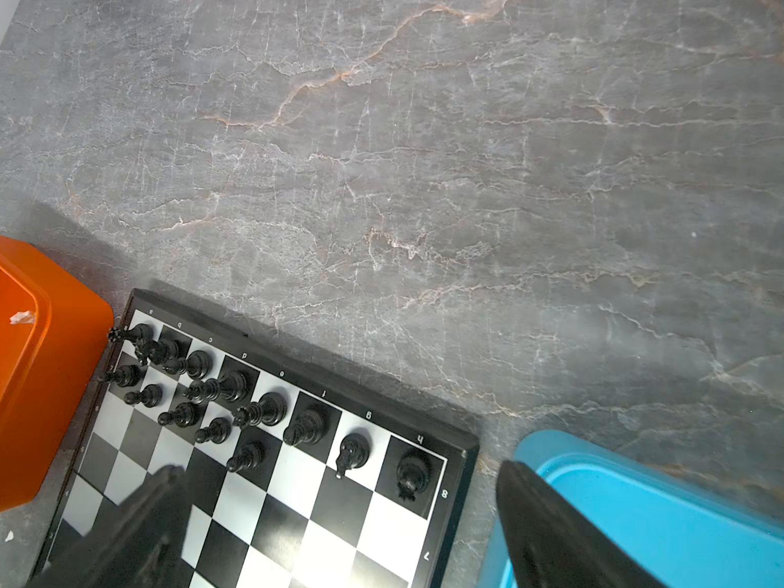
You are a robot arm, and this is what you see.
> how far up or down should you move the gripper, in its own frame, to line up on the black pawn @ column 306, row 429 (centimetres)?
down by 7.6
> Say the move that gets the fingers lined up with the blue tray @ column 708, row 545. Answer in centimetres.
right by 17.3, down by 8.7
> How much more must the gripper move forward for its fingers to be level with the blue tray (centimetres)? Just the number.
2.9
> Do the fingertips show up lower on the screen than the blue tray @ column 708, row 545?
no
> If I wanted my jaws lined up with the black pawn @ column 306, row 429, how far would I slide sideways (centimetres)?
left by 1.8
